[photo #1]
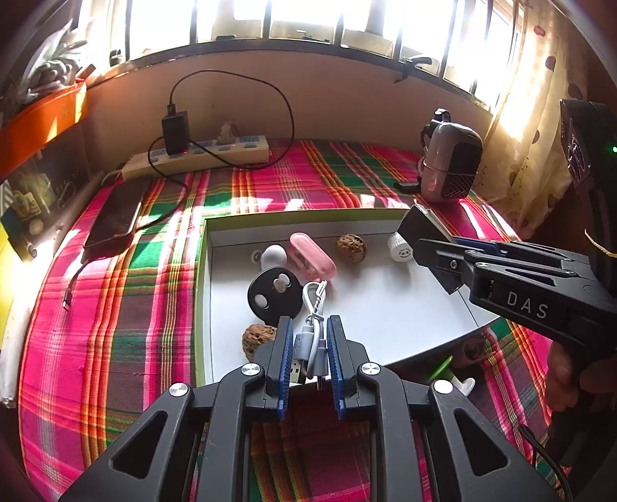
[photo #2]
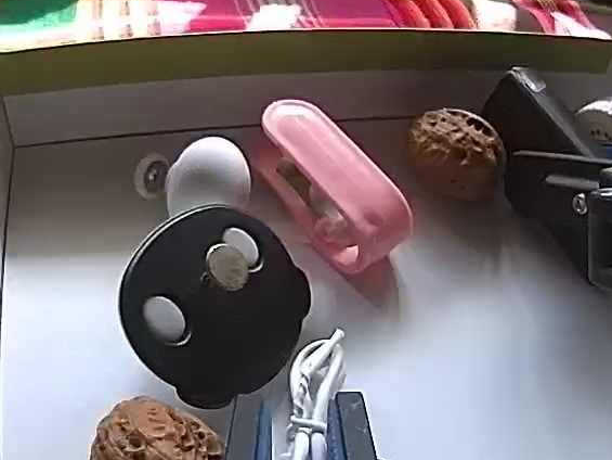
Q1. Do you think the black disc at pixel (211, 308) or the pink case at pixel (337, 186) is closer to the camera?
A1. The black disc.

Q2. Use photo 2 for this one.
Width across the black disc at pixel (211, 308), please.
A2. 4 centimetres.

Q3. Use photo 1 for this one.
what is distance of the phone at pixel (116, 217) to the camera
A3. 22 centimetres.

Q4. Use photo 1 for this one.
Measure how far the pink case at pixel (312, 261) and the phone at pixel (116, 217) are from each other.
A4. 25 centimetres.

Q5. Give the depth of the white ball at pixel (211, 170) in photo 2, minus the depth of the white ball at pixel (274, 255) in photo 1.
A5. -3 centimetres.

